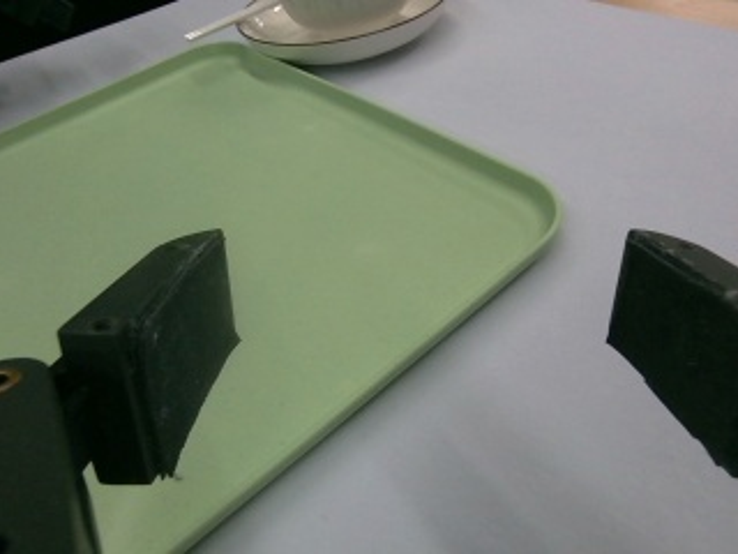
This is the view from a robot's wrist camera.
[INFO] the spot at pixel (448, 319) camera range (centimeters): 19.8
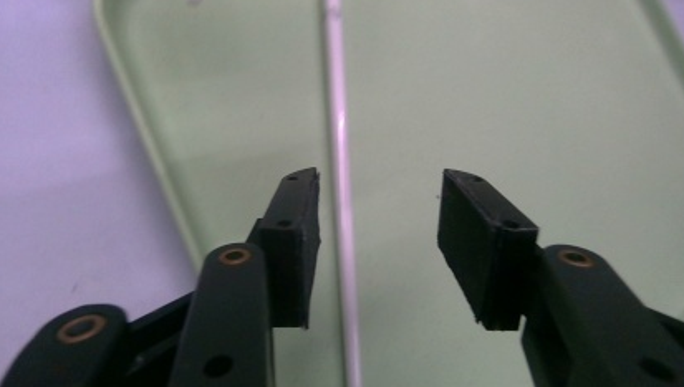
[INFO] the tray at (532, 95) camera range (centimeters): 19.9
